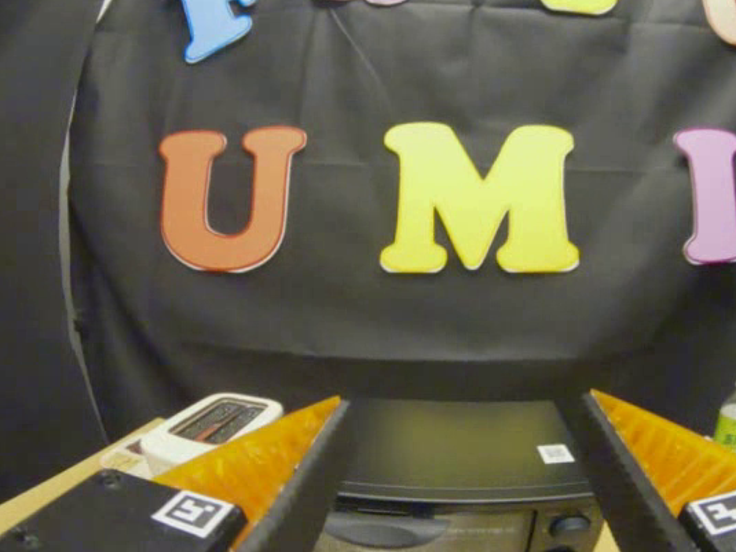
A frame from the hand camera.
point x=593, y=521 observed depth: 29 centimeters.
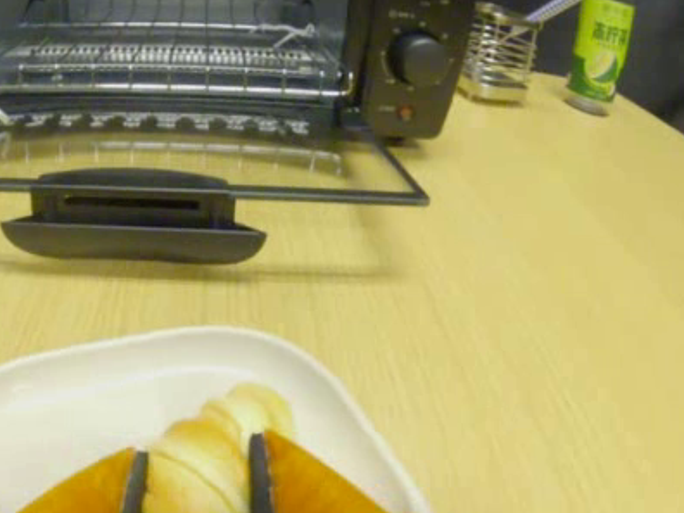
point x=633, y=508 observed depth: 17 centimeters.
